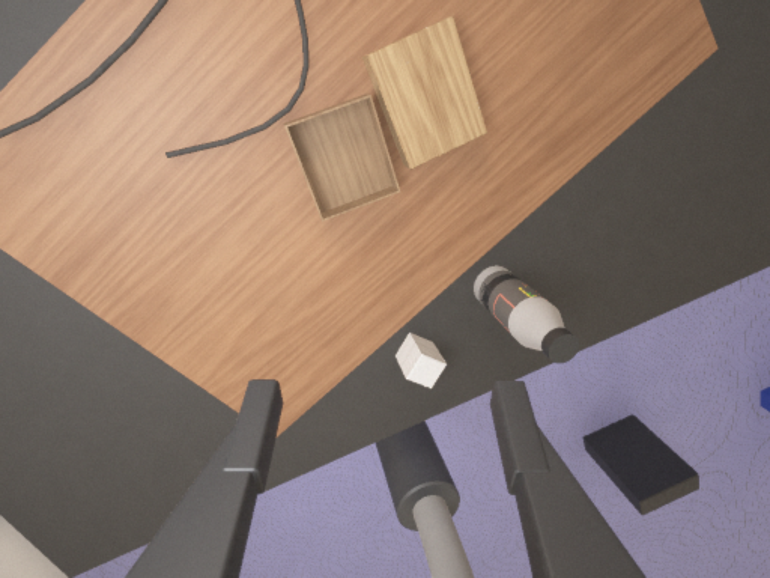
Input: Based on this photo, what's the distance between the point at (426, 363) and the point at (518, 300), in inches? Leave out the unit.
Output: 4.7
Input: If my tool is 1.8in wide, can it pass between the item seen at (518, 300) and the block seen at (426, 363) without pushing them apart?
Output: yes
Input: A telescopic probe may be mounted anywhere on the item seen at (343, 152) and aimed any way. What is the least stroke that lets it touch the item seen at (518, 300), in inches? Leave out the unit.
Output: 5.7
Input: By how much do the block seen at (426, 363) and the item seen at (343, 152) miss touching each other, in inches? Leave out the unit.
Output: 6.6
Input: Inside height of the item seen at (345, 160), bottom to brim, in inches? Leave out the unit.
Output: 0.9
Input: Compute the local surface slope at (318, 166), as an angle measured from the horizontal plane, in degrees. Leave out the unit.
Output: 0
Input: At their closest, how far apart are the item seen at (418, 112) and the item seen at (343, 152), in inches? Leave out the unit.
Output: 0.4
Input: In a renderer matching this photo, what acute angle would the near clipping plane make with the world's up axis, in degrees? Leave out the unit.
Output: 64
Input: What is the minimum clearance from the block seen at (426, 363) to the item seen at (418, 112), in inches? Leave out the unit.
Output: 7.5
